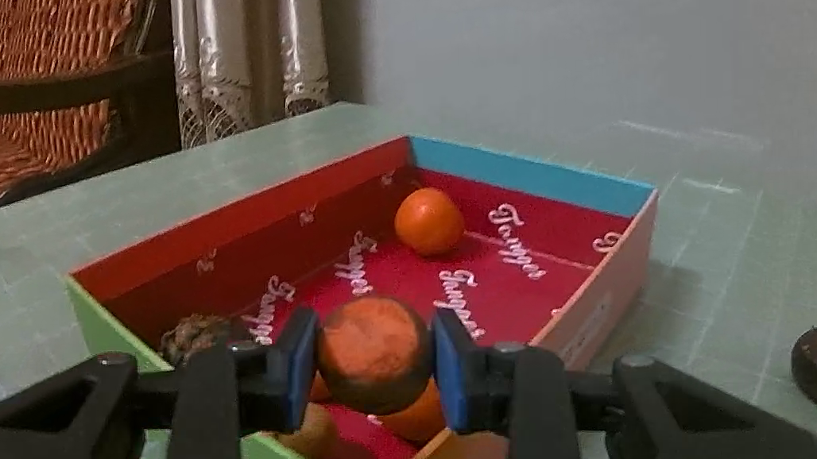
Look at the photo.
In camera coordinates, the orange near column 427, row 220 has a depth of 32.6 centimeters.
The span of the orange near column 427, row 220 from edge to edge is 3.8 centimeters.
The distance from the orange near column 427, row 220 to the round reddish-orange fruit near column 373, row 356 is 21.5 centimeters.
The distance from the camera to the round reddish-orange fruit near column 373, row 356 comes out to 11.3 centimeters.
